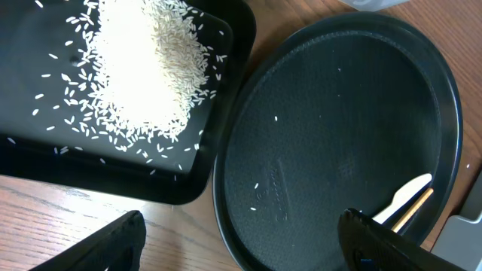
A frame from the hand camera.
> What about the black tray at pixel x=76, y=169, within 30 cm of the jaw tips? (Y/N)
Y
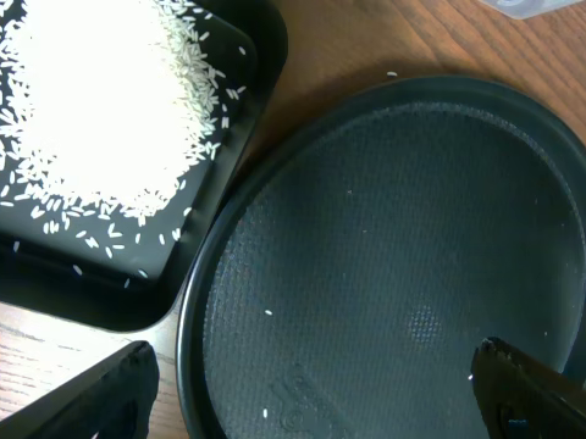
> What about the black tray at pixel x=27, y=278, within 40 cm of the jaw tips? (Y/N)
Y
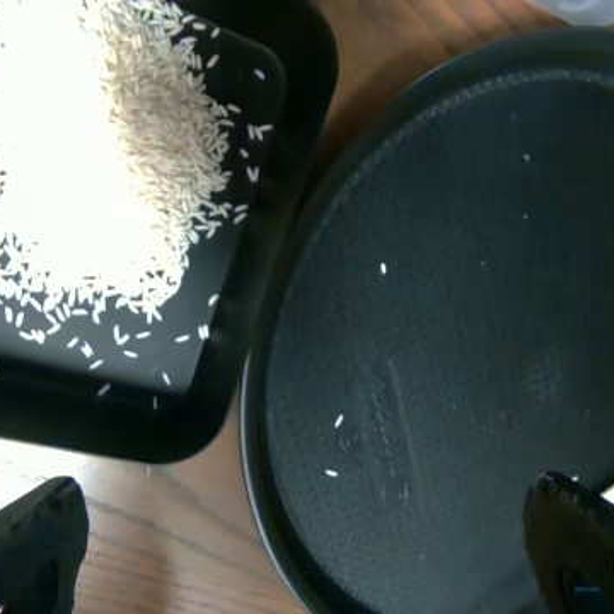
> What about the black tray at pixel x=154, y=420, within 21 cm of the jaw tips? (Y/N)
Y
